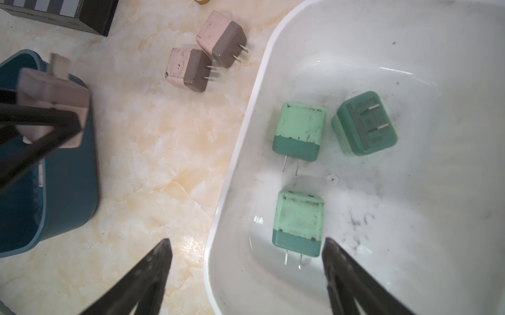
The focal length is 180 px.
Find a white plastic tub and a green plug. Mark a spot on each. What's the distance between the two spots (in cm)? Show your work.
White plastic tub: pixel (414, 199), depth ≈ 15.6 cm
Green plug: pixel (363, 129), depth ≈ 13.1 cm
Gap across the image ≈ 8.3 cm
Depth gap = 15.6 − 13.1 = 2.5 cm
Distance = √(gap across the image² + depth gap²) = √(8.3² + 2.5²) = 8.7 cm
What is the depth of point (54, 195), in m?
0.207
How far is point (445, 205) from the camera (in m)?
0.150
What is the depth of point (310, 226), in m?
0.152
